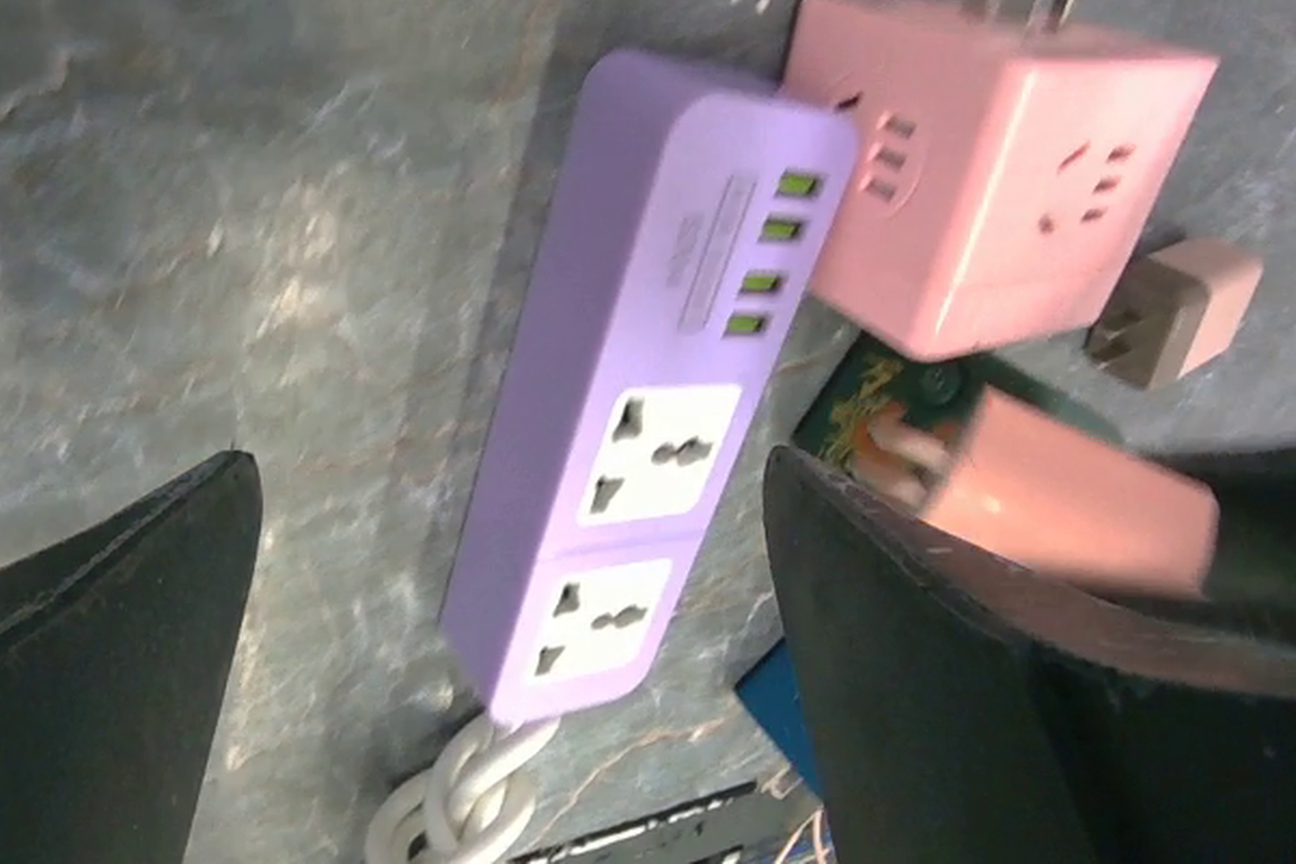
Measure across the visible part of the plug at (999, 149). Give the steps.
Real span ≈ 8.0 cm
Edge pixels: (790, 53), (1145, 216)
Apparent span = √((1145 - 790)² + (216 - 53)²) = 391 px
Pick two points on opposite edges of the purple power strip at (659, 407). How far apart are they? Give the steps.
Real span ≈ 5.6 cm
Edge pixels: (509, 367), (744, 431)
Apparent span = √((744 - 509)² + (431 - 367)²) = 244 px
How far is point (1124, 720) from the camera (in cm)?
6.1
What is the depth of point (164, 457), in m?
0.185
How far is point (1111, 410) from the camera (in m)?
0.368
